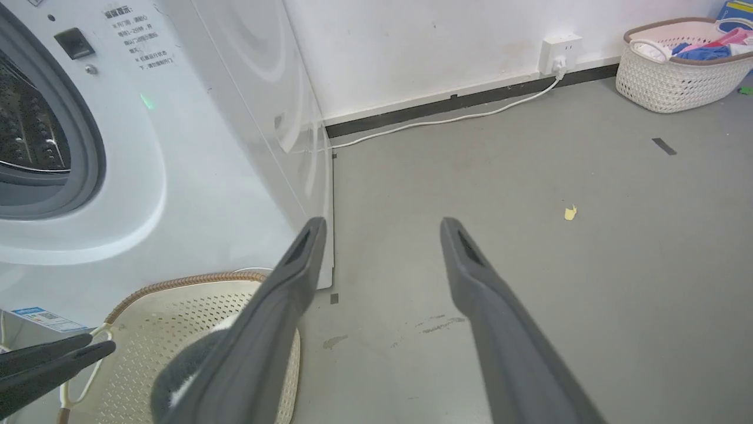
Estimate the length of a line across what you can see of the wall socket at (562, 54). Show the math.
True size: about 11.2 cm
Endpoints: (540, 57), (581, 52)
Size in pixels = sqrt((581 - 540)^2 + (57 - 52)^2) = 41 px
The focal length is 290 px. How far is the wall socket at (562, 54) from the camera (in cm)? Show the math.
Depth = focal length * true size / size in pixels = 290 * 11.2 / 41 = 79.2 cm
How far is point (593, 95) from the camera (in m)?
0.83
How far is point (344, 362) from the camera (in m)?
0.48
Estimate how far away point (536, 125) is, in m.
0.79
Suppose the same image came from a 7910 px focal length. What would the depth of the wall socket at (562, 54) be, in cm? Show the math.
Depth = focal length * true size / size in pixels = 7910 * 11.2 / 41 = 2160.8 cm
